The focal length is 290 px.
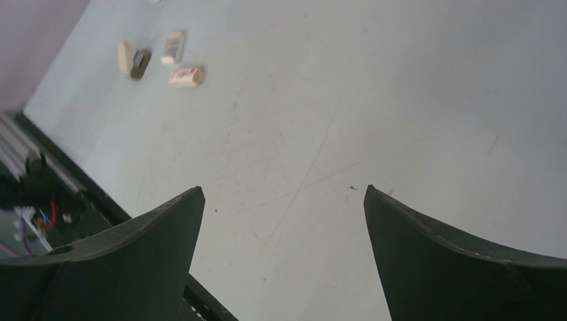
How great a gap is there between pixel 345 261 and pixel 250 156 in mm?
210

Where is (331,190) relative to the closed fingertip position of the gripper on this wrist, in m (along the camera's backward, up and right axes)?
(-0.259, -0.026, 0.066)

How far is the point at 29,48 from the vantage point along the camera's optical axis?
2.249 ft

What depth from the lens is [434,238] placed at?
8.3cm

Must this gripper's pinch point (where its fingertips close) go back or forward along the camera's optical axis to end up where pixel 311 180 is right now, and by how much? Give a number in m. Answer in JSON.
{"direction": "forward", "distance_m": 0.270}

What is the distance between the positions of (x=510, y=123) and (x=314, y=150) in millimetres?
249

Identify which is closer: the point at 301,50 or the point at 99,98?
the point at 301,50

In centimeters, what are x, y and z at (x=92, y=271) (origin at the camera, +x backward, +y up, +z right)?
(-6.3, -2.5, -4.3)

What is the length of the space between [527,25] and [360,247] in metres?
0.36

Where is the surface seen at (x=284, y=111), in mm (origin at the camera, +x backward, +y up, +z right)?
(-455, 77, -2)

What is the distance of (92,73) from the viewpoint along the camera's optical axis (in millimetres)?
619

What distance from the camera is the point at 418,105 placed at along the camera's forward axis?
1.286 ft

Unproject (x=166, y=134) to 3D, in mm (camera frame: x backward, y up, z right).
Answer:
(-521, 48, -216)

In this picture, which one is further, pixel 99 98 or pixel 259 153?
pixel 99 98

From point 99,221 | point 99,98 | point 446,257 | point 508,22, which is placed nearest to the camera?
point 446,257

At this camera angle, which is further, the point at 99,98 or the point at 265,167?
the point at 99,98

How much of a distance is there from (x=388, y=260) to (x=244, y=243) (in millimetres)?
349

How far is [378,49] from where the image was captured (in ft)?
1.39

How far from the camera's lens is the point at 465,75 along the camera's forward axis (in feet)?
1.24

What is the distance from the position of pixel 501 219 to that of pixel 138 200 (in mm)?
549

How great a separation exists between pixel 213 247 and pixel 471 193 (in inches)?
14.50

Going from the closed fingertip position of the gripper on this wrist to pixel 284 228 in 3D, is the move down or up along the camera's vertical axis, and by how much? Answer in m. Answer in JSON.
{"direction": "down", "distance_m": 0.082}

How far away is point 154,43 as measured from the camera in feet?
1.89

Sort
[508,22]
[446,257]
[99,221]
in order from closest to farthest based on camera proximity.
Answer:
[446,257] → [508,22] → [99,221]

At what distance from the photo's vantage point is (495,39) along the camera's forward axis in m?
0.38

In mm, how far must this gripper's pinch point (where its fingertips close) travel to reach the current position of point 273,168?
294

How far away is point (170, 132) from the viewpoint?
52.0cm
